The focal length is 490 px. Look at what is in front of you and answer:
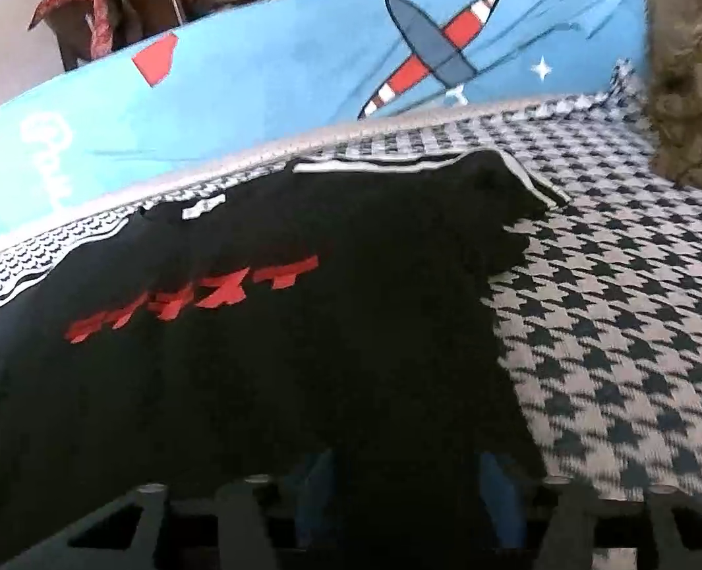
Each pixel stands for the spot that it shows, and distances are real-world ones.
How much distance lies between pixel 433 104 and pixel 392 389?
1.207 ft

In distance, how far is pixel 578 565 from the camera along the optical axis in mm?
56

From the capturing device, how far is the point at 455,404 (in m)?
0.212

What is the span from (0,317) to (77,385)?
0.196m

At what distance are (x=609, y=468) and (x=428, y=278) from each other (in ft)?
0.497

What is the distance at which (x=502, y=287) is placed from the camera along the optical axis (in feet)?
0.890

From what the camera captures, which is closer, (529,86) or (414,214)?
(414,214)

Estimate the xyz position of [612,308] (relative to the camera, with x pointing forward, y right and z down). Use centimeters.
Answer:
(23.7, 14.0, 1.0)

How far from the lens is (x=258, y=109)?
20.10 inches

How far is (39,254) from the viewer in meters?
0.488

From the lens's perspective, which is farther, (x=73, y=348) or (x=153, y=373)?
(x=73, y=348)

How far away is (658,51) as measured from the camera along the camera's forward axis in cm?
35.5

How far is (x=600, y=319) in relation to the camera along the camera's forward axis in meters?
0.233

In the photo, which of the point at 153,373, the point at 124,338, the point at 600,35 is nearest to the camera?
the point at 153,373

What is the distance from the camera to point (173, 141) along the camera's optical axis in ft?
1.726

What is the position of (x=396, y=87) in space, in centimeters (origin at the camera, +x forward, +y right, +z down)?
(49.3, 4.4, -21.1)

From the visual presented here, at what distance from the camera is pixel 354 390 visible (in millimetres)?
235

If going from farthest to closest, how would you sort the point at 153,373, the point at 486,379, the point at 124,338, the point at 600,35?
1. the point at 600,35
2. the point at 124,338
3. the point at 153,373
4. the point at 486,379

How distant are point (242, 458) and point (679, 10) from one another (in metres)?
0.455

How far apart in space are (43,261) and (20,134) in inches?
8.13

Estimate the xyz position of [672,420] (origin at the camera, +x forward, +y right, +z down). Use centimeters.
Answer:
(17.6, 14.1, 5.7)

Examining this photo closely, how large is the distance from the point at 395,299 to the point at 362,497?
122 millimetres

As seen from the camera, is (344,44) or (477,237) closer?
(477,237)
